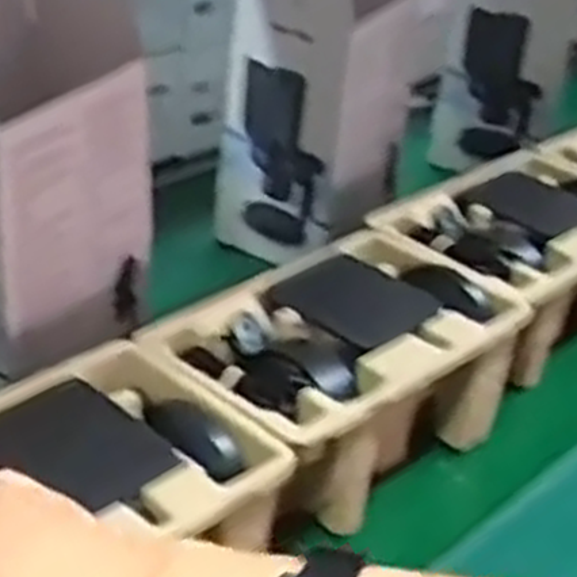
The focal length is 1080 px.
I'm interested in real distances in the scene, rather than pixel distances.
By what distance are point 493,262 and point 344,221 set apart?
0.611ft

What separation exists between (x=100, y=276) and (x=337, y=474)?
0.730ft

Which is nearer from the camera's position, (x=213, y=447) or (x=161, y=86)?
(x=213, y=447)

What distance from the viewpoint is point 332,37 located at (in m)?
0.837

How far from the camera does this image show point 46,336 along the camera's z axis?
0.716 metres

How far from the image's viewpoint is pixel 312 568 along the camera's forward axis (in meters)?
0.417

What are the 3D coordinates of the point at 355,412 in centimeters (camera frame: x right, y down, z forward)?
(3.8, 6.9, 61.0)

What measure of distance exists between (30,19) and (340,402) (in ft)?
1.186

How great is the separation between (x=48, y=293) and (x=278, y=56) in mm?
298

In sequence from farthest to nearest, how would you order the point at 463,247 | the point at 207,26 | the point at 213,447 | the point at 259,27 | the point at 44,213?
the point at 207,26 → the point at 259,27 → the point at 463,247 → the point at 44,213 → the point at 213,447

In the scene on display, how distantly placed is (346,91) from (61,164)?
0.888ft

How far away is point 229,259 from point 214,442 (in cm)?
40.0

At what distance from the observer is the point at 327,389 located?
639mm

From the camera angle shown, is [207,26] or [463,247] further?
[207,26]

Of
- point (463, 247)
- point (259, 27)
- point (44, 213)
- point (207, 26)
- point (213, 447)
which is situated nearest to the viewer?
point (213, 447)

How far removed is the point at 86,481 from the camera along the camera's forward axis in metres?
0.550

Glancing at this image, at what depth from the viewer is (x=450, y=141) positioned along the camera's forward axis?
1.145 meters

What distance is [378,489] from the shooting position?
77.6 centimetres

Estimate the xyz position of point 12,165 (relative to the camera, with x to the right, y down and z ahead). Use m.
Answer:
(-0.162, -0.072, 0.635)

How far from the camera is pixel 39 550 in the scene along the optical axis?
1.386 feet

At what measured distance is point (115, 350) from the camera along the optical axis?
65.0 cm

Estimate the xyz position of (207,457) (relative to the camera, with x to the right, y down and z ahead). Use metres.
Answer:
(-0.043, 0.091, 0.589)

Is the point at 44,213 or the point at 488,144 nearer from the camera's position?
the point at 44,213
